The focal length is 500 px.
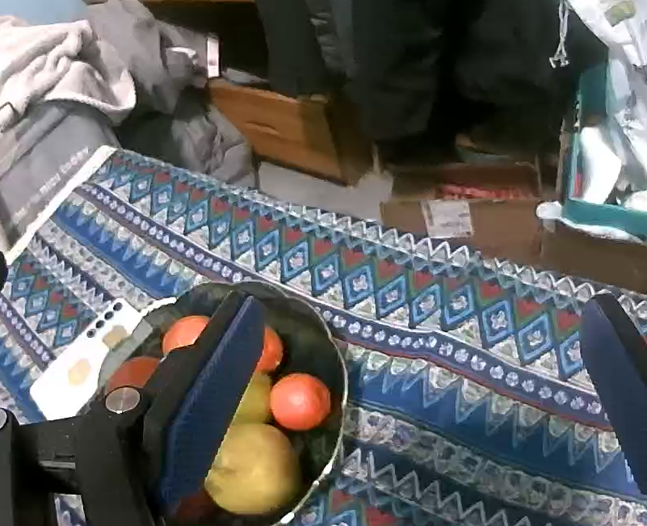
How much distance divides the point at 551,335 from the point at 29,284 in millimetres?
600

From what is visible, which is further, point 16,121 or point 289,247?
point 16,121

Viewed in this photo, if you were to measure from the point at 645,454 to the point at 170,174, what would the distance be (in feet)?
2.00

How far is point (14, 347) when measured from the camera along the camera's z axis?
523 mm

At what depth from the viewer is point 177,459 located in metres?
0.08

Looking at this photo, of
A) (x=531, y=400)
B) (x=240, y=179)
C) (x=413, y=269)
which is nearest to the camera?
(x=531, y=400)

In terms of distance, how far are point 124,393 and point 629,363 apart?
0.09 meters

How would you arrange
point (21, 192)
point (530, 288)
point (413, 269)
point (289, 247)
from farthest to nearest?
point (21, 192) → point (289, 247) → point (413, 269) → point (530, 288)

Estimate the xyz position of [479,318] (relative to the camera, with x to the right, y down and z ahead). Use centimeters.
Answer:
(12.4, 4.7, 38.9)

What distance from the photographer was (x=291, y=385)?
37.9 centimetres

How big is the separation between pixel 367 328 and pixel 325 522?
0.18m

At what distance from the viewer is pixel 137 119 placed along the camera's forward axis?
915 mm

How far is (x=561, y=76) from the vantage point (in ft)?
1.78

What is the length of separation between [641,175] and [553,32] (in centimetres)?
20.2

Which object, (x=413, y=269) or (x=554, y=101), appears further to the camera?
(x=554, y=101)

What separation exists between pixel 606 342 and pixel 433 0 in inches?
20.79

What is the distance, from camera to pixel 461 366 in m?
0.37

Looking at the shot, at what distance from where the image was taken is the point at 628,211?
44.3 cm

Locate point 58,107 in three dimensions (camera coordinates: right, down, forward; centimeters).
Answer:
(-39.3, -19.9, 62.4)

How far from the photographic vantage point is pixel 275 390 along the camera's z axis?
38.4cm

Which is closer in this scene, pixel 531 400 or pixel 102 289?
pixel 531 400

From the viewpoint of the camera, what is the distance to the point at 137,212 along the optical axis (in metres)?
0.60

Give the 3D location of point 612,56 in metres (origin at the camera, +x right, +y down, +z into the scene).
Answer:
(0.305, -0.214, 0.432)
